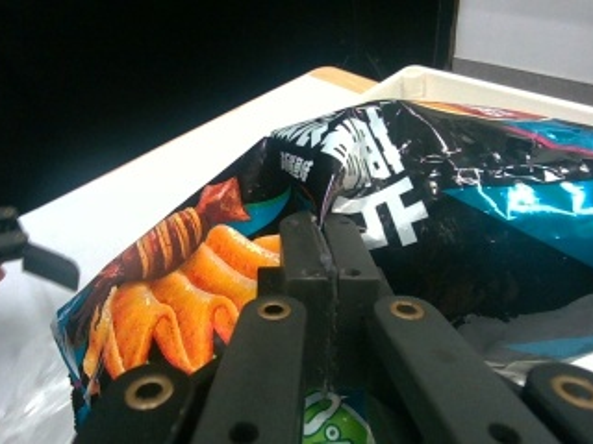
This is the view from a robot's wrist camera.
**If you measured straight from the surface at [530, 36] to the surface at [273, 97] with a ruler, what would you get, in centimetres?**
136.5 cm

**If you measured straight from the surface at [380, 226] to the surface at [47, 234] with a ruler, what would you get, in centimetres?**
40.0 cm

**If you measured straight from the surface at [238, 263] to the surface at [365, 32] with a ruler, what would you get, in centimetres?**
152.8 cm

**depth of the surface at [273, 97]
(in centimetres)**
54.4 cm

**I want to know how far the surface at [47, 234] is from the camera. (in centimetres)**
39.9 cm

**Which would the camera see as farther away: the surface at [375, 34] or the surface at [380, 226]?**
the surface at [375, 34]

